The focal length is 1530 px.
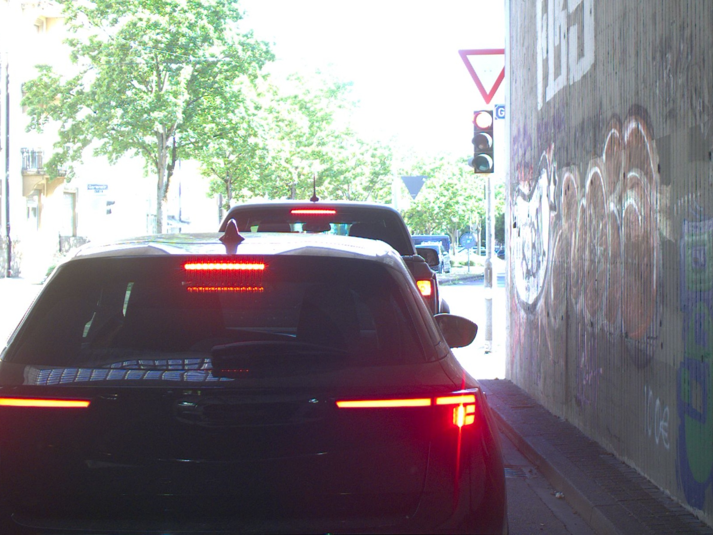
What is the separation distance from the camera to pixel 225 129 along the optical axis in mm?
61022

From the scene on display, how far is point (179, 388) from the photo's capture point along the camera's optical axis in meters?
4.34

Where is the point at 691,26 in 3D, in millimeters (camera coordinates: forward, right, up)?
(8057, 1774, 1269)

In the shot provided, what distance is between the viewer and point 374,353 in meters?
4.57

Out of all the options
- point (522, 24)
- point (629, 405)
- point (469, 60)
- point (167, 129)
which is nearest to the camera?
point (629, 405)

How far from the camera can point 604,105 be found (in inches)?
425

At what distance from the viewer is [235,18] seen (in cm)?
5557

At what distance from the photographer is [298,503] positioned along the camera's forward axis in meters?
4.25

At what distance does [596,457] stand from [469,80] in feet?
33.6

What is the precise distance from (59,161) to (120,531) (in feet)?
183

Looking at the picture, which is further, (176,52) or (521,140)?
(176,52)

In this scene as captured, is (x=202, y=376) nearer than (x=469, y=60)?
Yes

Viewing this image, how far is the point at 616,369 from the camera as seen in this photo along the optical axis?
1034cm

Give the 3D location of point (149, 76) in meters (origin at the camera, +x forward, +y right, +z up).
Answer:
(60.53, -8.20, 7.51)

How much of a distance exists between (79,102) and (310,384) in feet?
173

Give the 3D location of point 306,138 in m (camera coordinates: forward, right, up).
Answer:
(76.15, -2.50, 6.39)

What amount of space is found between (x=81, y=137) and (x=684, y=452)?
2080 inches

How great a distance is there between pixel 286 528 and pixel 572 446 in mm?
6671

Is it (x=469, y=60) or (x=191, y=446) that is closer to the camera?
(x=191, y=446)

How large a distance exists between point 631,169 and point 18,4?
53.7 meters

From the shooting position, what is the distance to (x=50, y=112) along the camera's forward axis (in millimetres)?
55130

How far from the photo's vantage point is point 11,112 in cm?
6015

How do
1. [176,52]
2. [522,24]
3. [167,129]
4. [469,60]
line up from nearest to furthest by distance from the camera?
[522,24], [469,60], [176,52], [167,129]
